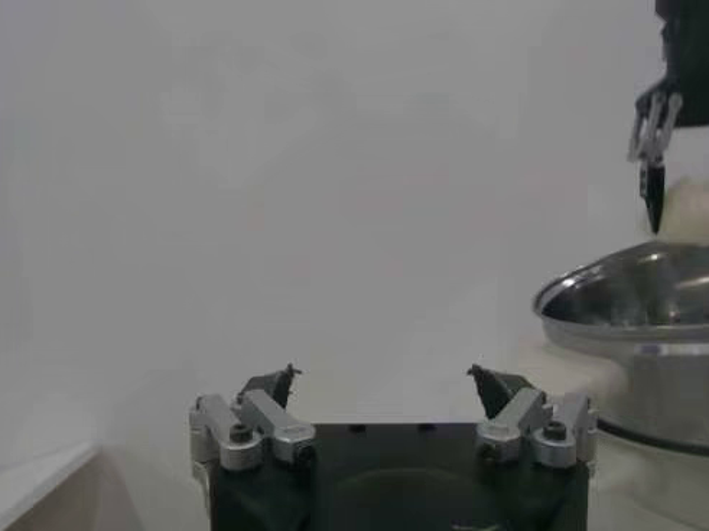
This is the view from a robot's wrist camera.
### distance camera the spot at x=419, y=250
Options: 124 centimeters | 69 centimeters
69 centimeters

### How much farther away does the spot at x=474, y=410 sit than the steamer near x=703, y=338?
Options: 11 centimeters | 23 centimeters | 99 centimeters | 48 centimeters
48 centimeters

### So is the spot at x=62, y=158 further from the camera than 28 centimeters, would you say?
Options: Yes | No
Yes

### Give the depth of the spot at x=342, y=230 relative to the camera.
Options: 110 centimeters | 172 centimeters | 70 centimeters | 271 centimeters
70 centimeters

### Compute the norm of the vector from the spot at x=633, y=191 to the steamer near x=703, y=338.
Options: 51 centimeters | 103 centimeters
51 centimeters

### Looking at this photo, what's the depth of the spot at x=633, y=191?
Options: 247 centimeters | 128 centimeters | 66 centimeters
66 centimeters

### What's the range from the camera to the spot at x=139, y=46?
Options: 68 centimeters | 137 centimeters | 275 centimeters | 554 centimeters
68 centimeters

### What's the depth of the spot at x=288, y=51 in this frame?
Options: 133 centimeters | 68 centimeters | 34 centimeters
68 centimeters

